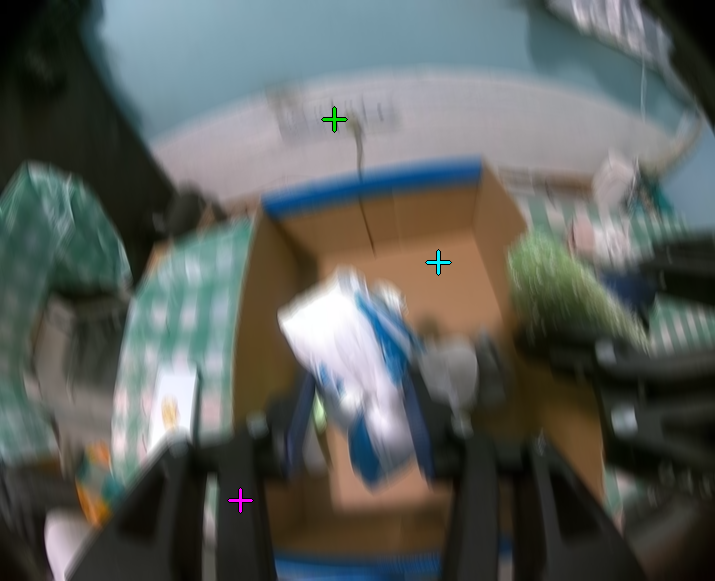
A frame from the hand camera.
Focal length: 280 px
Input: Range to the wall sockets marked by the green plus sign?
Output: 66.8 centimeters
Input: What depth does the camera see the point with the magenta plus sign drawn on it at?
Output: 4.6 centimeters
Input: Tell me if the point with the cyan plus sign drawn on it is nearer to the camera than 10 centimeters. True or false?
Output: false
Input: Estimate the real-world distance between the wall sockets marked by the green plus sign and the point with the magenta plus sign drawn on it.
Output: 84.8 centimeters
